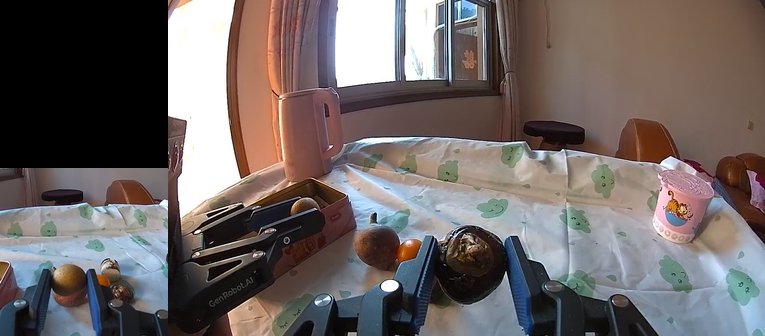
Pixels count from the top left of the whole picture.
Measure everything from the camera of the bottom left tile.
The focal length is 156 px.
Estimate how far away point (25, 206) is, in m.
2.382
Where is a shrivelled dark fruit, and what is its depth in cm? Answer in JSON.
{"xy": [121, 292], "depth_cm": 19.0}
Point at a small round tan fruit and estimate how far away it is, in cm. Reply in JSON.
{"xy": [68, 279], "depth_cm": 10.8}
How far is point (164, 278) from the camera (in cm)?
23.7
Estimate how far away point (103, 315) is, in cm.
7.2
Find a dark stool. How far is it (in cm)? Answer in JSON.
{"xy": [62, 195], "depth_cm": 203.4}
